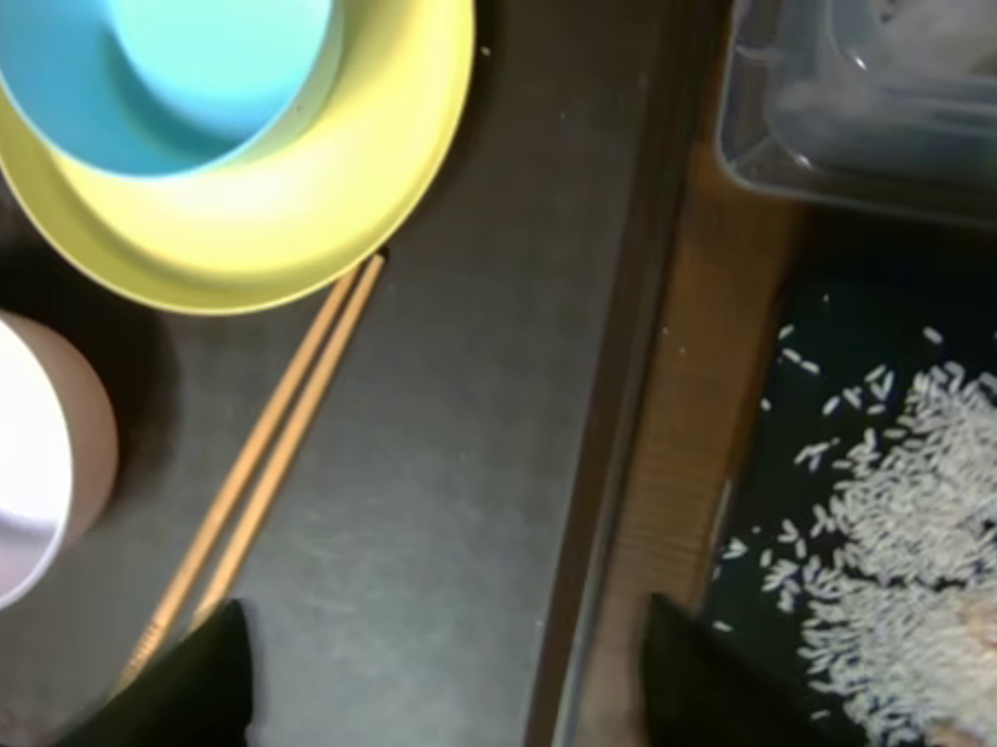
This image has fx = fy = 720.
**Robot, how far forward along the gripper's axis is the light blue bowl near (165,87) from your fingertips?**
~8.8 inches

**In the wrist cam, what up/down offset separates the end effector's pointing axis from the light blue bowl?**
up by 2.6 inches

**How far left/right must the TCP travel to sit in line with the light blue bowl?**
left by 4.0 inches

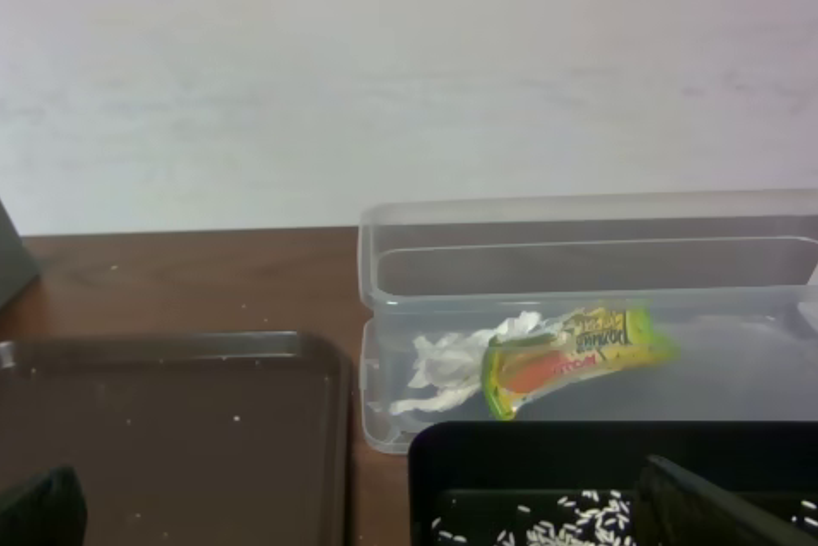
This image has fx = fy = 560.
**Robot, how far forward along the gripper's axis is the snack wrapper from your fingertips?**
~8.0 inches

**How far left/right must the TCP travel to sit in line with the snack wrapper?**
right by 5.6 inches

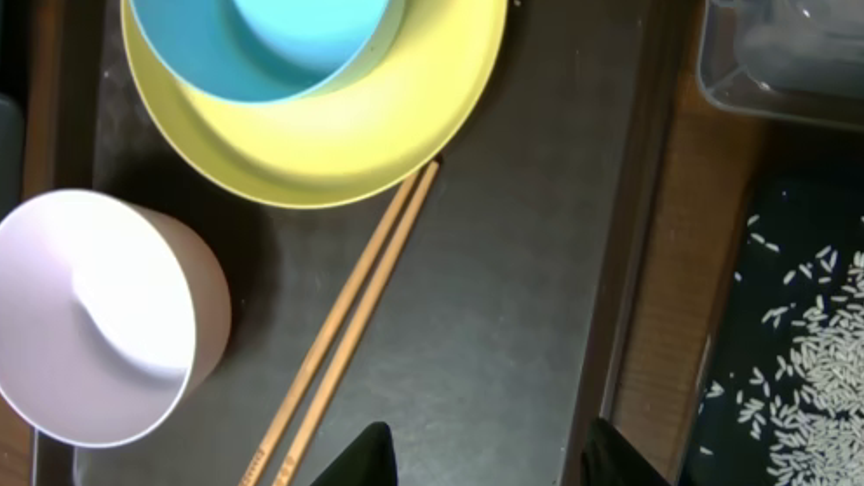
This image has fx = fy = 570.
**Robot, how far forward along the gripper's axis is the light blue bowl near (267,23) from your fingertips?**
~8.8 inches

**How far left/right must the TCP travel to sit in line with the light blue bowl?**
left by 4.1 inches

